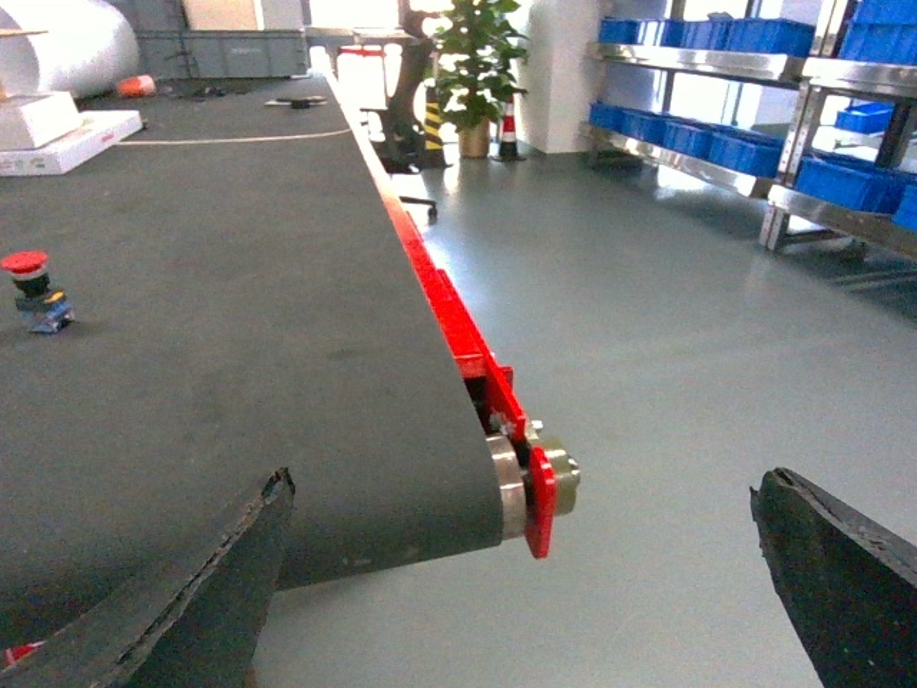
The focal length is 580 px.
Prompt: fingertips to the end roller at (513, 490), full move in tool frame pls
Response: right by 0.022 metres; down by 0.239 metres; forward by 0.254 metres

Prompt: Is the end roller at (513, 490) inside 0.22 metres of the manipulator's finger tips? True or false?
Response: false

